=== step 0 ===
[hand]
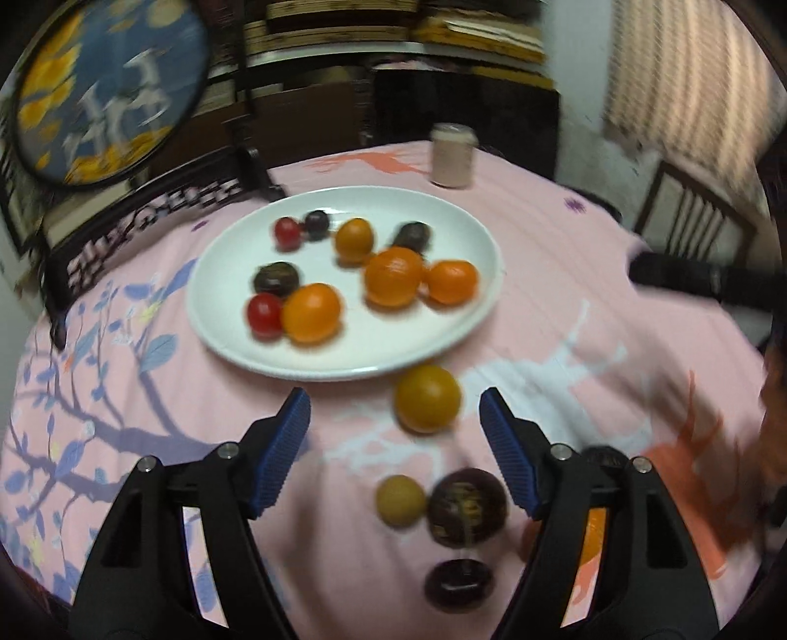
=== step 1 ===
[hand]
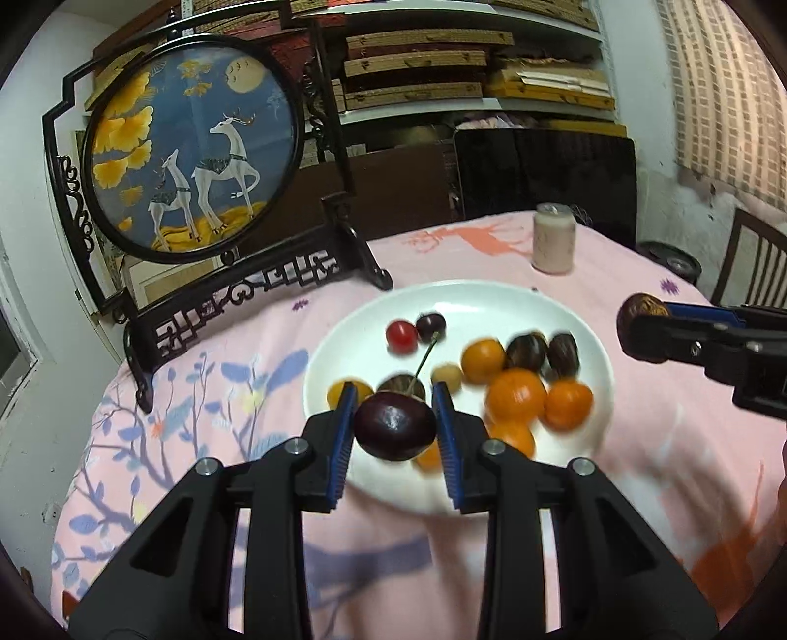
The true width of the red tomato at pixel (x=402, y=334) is three centimetres.
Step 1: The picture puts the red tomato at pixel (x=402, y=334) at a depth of twenty-eight centimetres.
